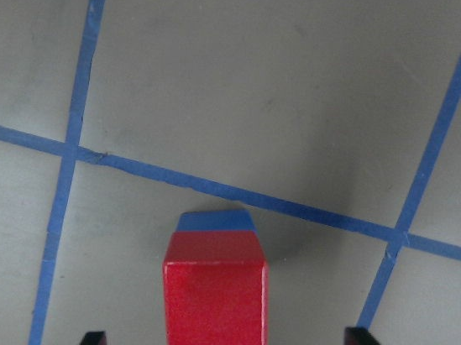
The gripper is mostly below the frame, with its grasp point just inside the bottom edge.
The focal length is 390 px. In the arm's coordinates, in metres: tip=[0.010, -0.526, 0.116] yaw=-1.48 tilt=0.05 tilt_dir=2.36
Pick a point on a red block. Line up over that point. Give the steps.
Red block: at (215, 269)
Spot straight below the gripper: (221, 310)
Error right in the picture ≈ -0.002 m
Error up in the picture ≈ 0.020 m
Picture right, in the arm's axes = (cos(yaw), sin(yaw)) = (cos(-1.48), sin(-1.48)) = (0.091, -0.996)
Picture up, in the arm's axes = (-sin(yaw), cos(yaw)) = (0.996, 0.091)
Move = error right · picture right + error up · picture up = -0.002 · (0.091, -0.996) + 0.020 · (0.996, 0.091) = (0.020, 0.004) m
Target = tip + move = (0.010, -0.526) + (0.020, 0.004) = (0.030, -0.522) m
Distance to move = √(0.020² + 0.004²) = 0.02040 m
Lined up before the move (within 0.02 m)? 0.02040 ≥ 0.02, so no
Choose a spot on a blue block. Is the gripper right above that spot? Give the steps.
Blue block: at (228, 220)
Spot straight below the gripper: (221, 310)
Error right in the picture ≈ 0.008 m
Error up in the picture ≈ 0.029 m
Picture right, in the arm's axes = (cos(yaw), sin(yaw)) = (cos(-1.48), sin(-1.48)) = (0.091, -0.996)
Picture up, in the arm's axes = (-sin(yaw), cos(yaw)) = (0.996, 0.091)
Move = error right · picture right + error up · picture up = 0.008 · (0.091, -0.996) + 0.029 · (0.996, 0.091) = (0.030, -0.005) m
Target = tip + move = (0.010, -0.526) + (0.030, -0.005) = (0.040, -0.531) m
Distance to move = √(0.030² + (-0.005)²) = 0.030 m
Lined up (within 0.02 m)? 0.030 ≥ 0.02, so no
